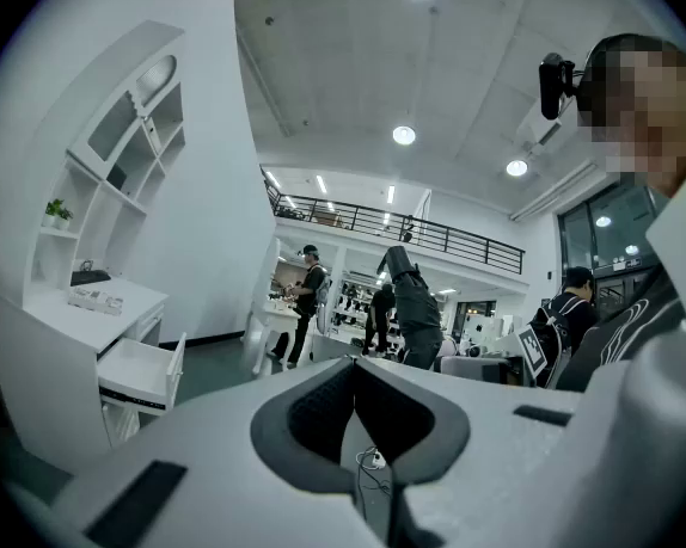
(1) Tell me the distance from the camera to pixel <347, 161>.
Solution: About 4.85 metres.
(2) which is deeper pixel <348, 182> or pixel <390, 161>
Solution: Pixel <348, 182>.
(3) Please tell me the depth of pixel <508, 289> as seen from the camera.
Solution: About 3.85 metres.
(4) What distance is pixel <287, 137> from the camera at?
Solution: About 4.77 metres.
